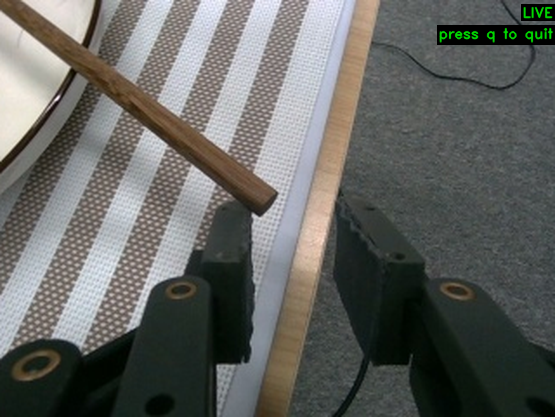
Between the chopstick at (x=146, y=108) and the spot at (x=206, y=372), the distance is 7 cm.
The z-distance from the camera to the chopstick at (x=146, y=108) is 9 cm.
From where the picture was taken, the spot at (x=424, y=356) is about 7 cm away.
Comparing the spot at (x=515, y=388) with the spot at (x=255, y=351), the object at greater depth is the spot at (x=255, y=351).
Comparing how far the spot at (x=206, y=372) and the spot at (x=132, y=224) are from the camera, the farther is the spot at (x=132, y=224).
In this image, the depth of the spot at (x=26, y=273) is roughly 12 cm.
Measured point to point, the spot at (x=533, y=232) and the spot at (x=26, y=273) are 91 cm apart.
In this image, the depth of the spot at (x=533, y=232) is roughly 80 cm.
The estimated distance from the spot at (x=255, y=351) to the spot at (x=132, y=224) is 6 cm.
